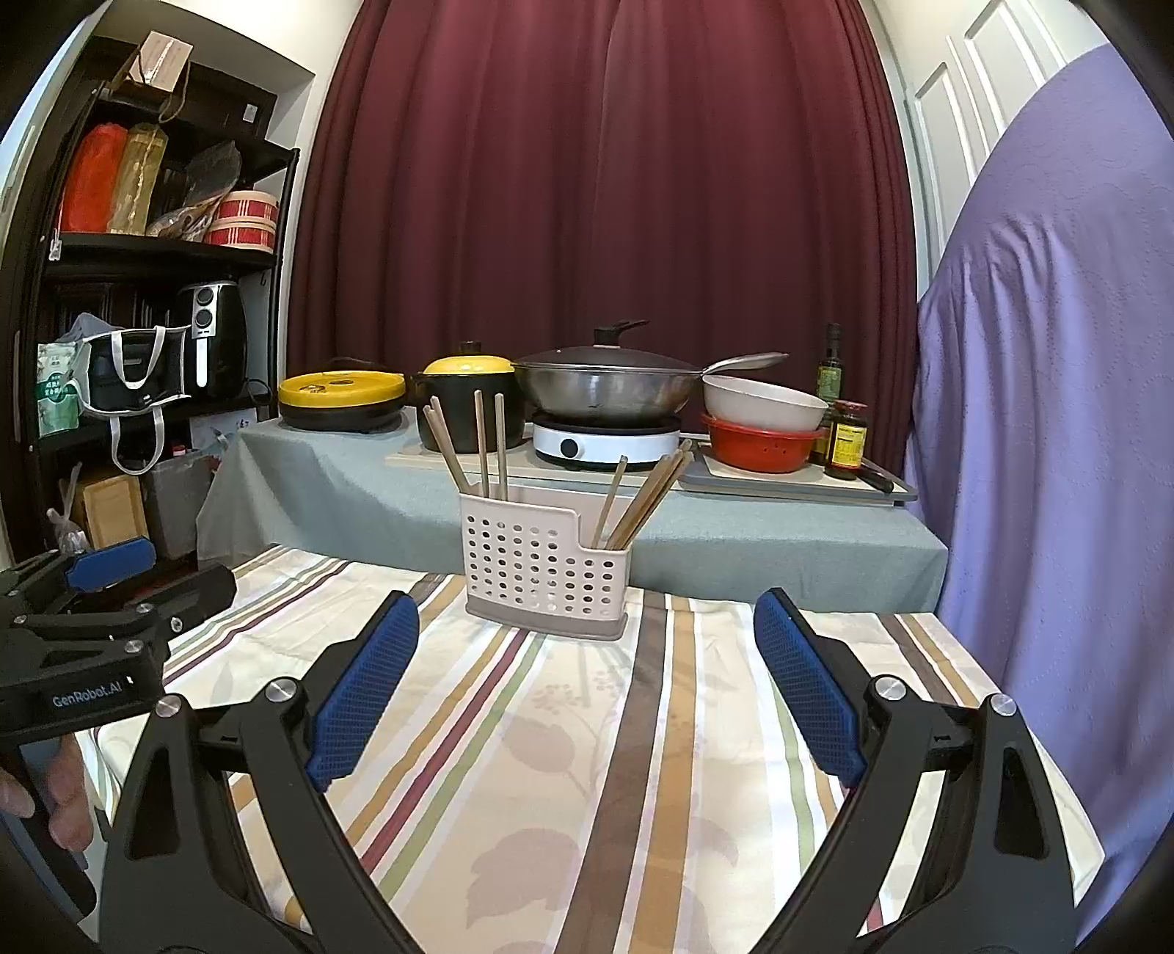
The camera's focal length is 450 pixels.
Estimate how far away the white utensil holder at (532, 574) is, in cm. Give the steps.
Physical size: about 16.2 cm
Edge pixels: (538, 631), (547, 488)
Size in pixels = sqrt((547 - 538)^2 + (631 - 488)^2) = 143 px
Distance from the camera = focal length * physical size / size in pixels = 450 * 16.2 / 143 = 51.0 cm
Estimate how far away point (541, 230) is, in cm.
105.2
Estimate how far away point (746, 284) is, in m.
0.989
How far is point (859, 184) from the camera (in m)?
0.734
